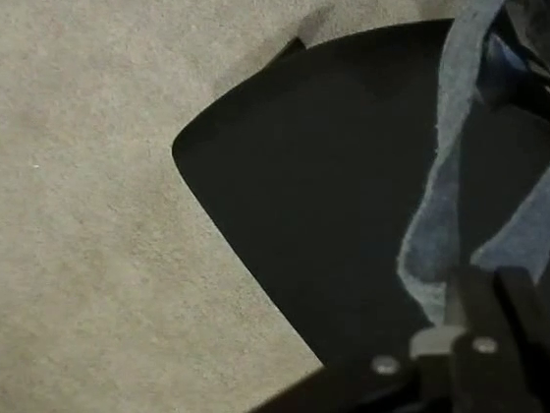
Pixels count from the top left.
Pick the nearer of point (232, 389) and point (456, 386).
point (456, 386)

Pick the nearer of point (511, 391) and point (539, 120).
point (511, 391)

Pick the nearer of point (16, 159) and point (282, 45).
point (282, 45)

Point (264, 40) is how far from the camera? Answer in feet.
approx. 4.2 ft

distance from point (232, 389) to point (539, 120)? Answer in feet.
approx. 4.0 ft

